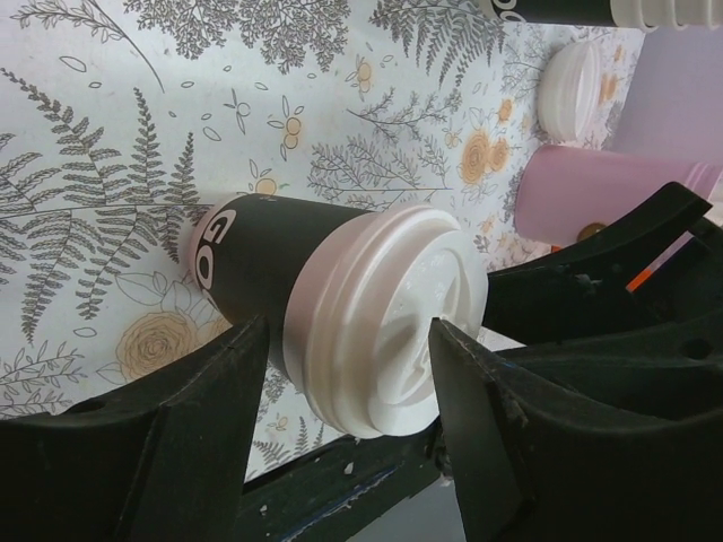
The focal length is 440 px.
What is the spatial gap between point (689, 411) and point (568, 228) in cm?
29.7

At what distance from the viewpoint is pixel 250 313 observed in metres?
0.17

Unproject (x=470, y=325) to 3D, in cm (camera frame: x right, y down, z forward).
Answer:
(4.9, 2.1, 18.4)

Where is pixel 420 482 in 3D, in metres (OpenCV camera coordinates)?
(0.078, 0.238, 0.506)

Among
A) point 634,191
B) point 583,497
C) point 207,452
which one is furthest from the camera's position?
point 634,191

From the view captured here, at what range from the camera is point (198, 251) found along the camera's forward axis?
0.21 m

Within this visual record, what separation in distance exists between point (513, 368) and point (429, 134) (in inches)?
10.19

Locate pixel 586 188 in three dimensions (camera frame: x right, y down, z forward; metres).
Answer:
(0.221, -0.082, 0.414)

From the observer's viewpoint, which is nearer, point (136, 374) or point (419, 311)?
point (419, 311)

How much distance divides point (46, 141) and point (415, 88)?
219 mm

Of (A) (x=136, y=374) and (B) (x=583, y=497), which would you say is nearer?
(B) (x=583, y=497)

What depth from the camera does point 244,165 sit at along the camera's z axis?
8.83 inches

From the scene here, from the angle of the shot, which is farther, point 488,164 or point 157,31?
point 488,164

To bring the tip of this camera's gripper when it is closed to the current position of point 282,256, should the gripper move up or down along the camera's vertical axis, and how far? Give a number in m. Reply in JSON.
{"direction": "up", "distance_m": 0.025}

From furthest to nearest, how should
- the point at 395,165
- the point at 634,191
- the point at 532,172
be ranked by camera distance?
the point at 532,172
the point at 634,191
the point at 395,165

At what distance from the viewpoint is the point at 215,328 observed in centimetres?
24.2

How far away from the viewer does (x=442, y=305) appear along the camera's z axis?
165 millimetres

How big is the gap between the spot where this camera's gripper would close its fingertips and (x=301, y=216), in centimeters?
5.0

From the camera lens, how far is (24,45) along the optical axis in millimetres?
150

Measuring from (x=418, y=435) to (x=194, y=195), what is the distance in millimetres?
359

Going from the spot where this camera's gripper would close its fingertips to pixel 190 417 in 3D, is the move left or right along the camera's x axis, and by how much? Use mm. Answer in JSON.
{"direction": "left", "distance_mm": 27}

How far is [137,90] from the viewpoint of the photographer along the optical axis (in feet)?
0.59

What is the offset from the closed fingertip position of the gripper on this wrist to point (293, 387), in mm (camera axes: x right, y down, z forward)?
(-39, 59, 152)

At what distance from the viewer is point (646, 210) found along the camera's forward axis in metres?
0.20

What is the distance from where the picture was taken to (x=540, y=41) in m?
0.40

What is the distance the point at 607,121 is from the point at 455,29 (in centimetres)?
38.6

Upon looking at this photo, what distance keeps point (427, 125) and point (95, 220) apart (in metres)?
0.23
